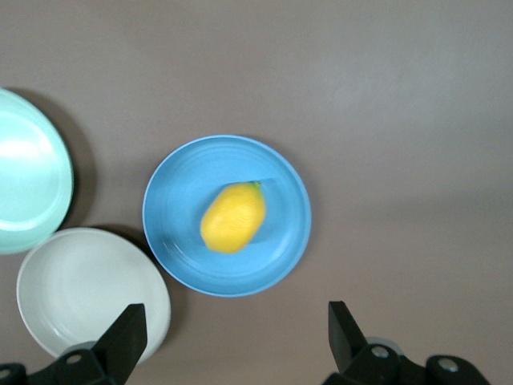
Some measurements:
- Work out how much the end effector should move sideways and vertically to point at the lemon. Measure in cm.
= left 1.2, then up 2.0
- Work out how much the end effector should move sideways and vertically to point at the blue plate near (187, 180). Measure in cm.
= left 7.0, then up 5.1
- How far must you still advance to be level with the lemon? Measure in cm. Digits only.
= 14.7
